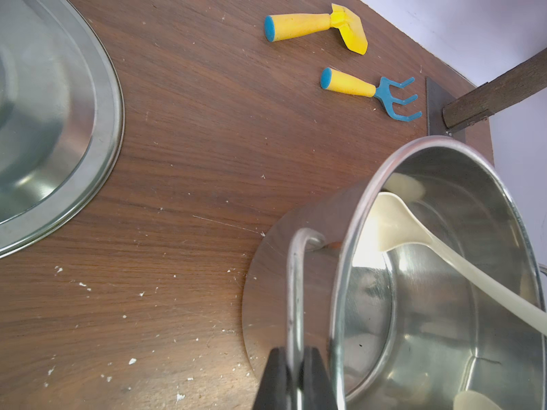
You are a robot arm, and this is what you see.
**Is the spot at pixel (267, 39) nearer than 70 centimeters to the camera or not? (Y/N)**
Y

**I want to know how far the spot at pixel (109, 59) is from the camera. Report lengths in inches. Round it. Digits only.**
10

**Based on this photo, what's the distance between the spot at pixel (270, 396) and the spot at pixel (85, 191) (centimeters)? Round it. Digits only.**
24

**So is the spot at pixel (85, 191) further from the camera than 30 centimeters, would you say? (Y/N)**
N

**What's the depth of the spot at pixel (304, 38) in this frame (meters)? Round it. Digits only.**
0.37

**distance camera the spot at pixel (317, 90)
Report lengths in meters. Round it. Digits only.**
0.36

